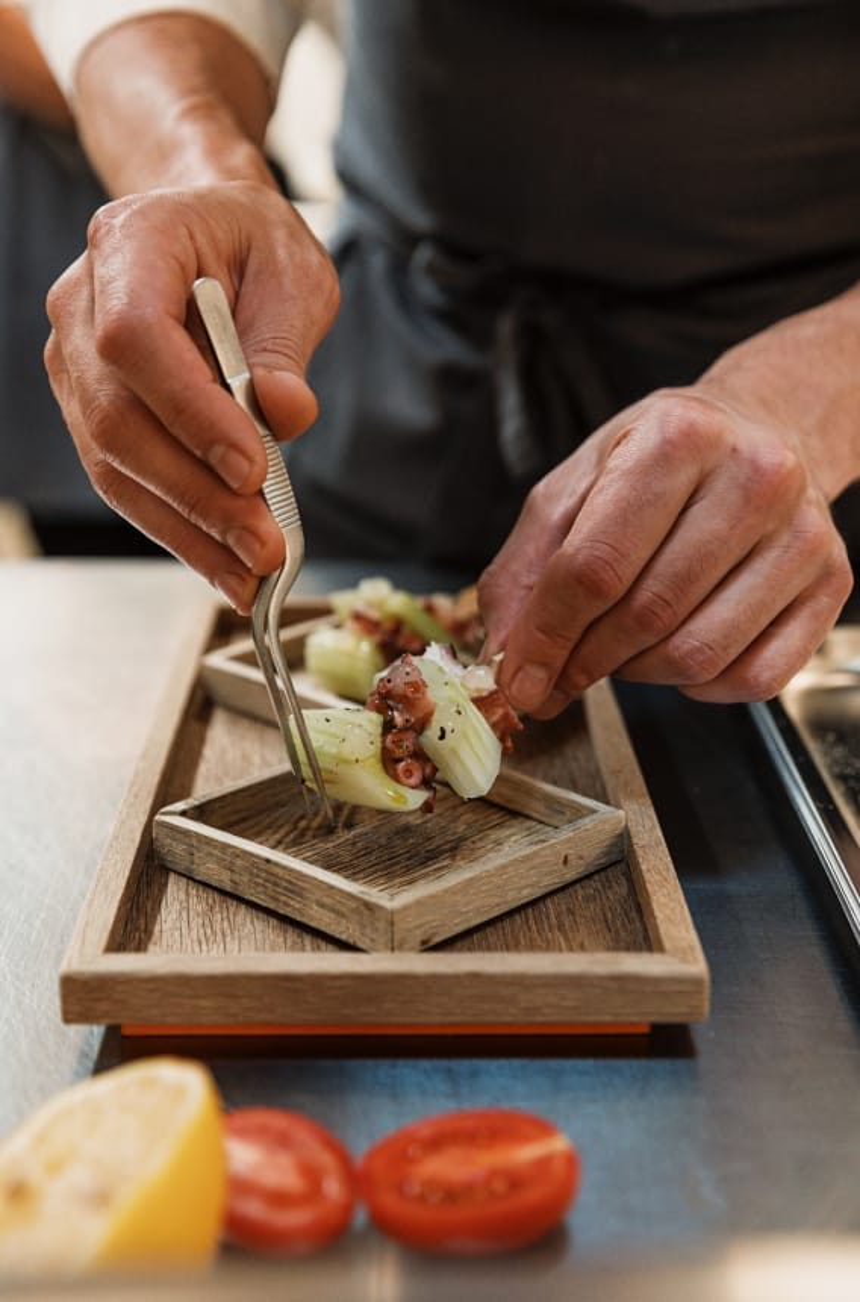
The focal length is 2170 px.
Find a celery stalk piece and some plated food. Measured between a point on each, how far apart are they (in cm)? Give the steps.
Celery stalk piece: pixel (458, 733), depth: about 67.5 cm
Plated food: pixel (414, 733), depth: about 67.8 cm
Offset across the image: about 1.4 cm
Depth offset = 67.8 - 67.5 = 0.3 cm
Straight-line distance = sqrt(offset across the image^2 + depth offset^2) = sqrt(1.4^2 + 0.3^2) = 1.4 cm
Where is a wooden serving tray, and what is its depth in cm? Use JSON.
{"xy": [338, 983], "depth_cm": 57.0}
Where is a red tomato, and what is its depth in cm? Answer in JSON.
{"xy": [470, 1181], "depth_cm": 50.2}
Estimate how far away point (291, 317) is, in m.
0.678
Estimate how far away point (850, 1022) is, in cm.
59.6
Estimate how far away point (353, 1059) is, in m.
0.573
